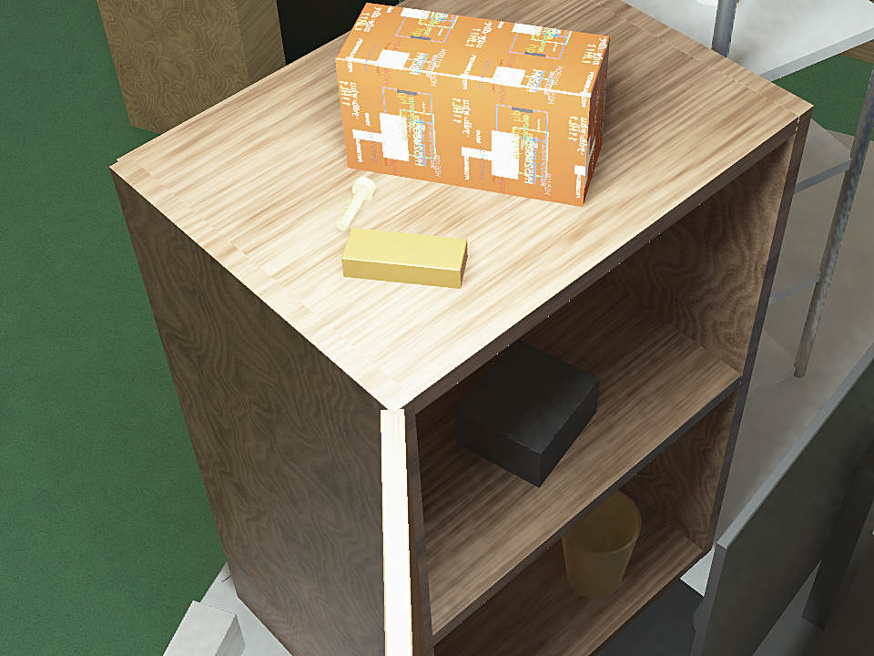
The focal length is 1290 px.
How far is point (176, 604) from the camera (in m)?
2.323
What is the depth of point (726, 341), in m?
1.144
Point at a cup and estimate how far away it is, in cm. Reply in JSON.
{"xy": [602, 536], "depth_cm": 135.3}
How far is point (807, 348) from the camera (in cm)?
150.6
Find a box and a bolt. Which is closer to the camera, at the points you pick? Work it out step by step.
Box: at (526, 411), depth ≈ 107.3 cm
Bolt: at (360, 194), depth ≈ 87.8 cm
Depths: 87.8 < 107.3
Answer: bolt
